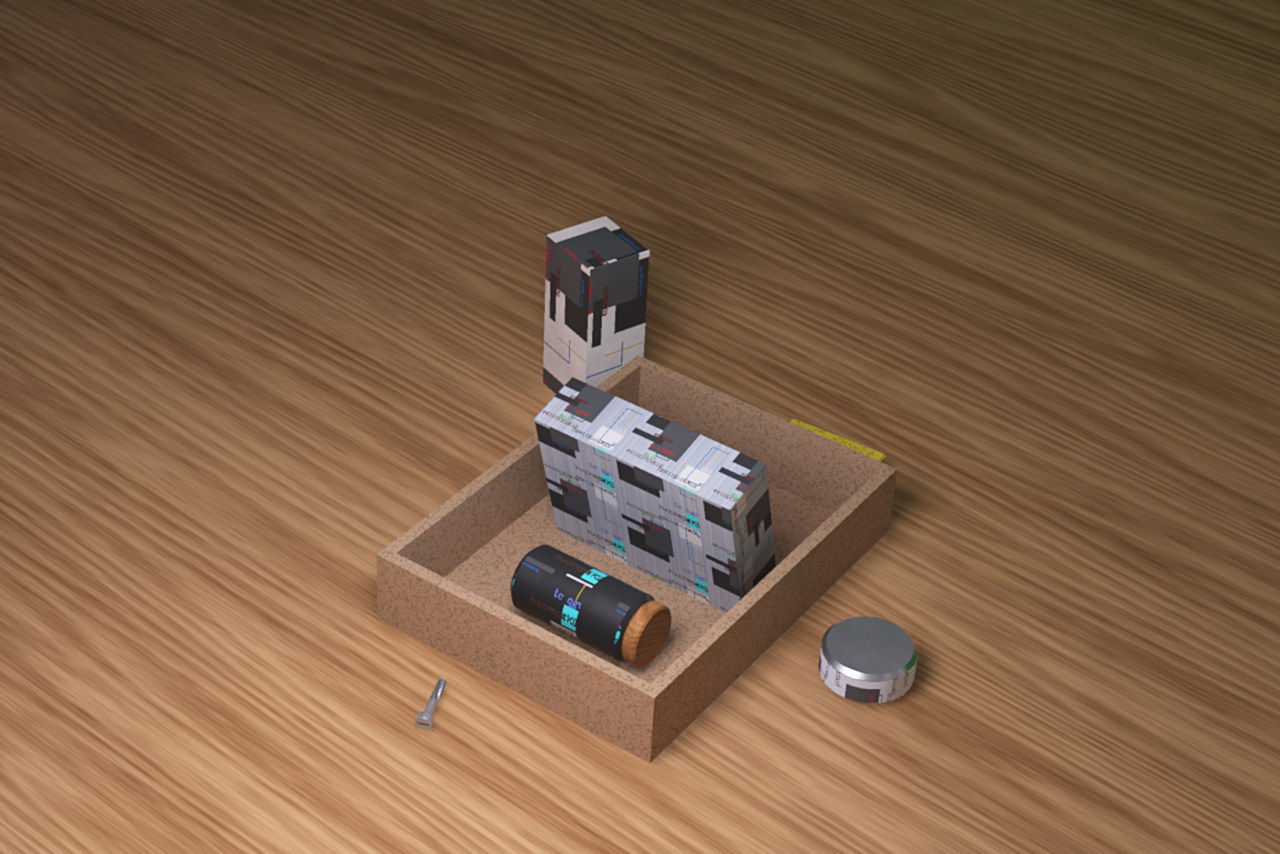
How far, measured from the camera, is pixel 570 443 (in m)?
2.070

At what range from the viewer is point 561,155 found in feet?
9.125

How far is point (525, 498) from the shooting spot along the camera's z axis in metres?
2.206

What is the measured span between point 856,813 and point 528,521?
0.466 meters

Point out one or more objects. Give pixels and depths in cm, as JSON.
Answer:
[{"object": "box", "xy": [593, 302], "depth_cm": 226.7}]

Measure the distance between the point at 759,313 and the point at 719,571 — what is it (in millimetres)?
523

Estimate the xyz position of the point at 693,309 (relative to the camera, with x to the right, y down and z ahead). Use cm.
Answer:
(5.8, -12.8, 252.2)

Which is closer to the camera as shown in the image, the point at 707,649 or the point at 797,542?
the point at 707,649

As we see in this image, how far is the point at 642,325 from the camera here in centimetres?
232.6

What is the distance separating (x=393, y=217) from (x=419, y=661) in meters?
0.756

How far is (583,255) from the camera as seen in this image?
226.2 centimetres

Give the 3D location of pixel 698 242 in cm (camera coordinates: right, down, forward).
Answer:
(6.7, -21.0, 263.5)

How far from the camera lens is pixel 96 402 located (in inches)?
91.88

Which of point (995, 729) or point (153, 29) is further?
point (153, 29)

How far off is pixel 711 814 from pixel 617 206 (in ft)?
3.196

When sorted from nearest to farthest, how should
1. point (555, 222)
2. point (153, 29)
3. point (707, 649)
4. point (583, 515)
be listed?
1. point (707, 649)
2. point (583, 515)
3. point (555, 222)
4. point (153, 29)

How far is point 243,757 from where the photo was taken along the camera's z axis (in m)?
1.939

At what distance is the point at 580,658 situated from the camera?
194.6 cm
